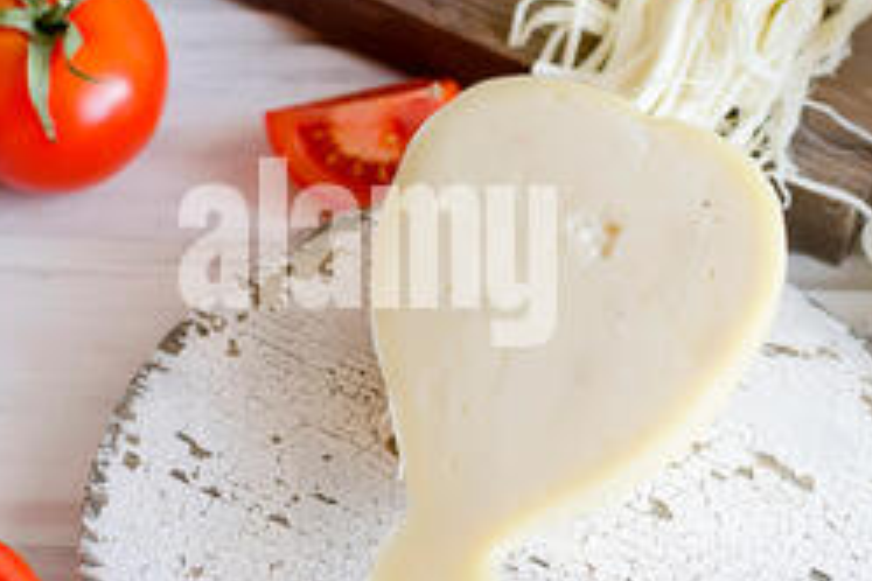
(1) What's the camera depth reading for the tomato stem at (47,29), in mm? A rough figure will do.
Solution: Approx. 735 mm.
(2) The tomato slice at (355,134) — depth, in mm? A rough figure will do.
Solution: Approx. 766 mm.
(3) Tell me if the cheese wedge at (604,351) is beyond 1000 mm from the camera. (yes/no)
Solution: No.
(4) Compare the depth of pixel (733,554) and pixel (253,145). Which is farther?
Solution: Pixel (253,145).
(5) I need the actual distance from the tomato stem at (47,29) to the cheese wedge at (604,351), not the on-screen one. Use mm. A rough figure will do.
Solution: Approx. 194 mm.
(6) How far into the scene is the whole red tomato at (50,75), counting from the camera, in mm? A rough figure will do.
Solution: Approx. 732 mm.
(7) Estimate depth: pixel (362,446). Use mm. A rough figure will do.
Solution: Approx. 685 mm.
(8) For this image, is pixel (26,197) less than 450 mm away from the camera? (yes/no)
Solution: No.
